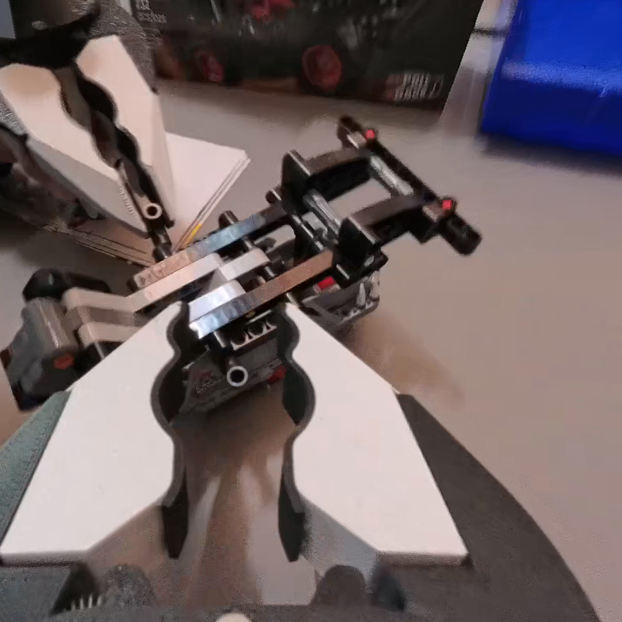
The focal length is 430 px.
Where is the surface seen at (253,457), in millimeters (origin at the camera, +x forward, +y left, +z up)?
(197, 30, -71)

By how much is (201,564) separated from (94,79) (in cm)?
22.3

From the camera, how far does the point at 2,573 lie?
5.0 cm

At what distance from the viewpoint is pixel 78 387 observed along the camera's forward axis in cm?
8.5

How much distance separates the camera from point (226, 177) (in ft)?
1.039

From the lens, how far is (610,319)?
267mm

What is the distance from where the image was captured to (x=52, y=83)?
18.3 centimetres

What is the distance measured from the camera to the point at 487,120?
350 mm

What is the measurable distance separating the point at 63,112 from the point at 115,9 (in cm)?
7.4

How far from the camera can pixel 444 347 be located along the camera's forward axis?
0.246 meters

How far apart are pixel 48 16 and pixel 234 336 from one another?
0.181 metres

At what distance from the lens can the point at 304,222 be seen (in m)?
0.177

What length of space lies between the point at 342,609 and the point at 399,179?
162 millimetres

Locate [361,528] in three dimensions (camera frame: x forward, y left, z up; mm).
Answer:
(66, -7, -34)

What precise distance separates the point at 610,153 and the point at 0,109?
38.6cm

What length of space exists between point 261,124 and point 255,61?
0.184ft

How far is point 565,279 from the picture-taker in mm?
282

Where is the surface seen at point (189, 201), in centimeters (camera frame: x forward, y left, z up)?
(29.8, 8.9, 7.7)
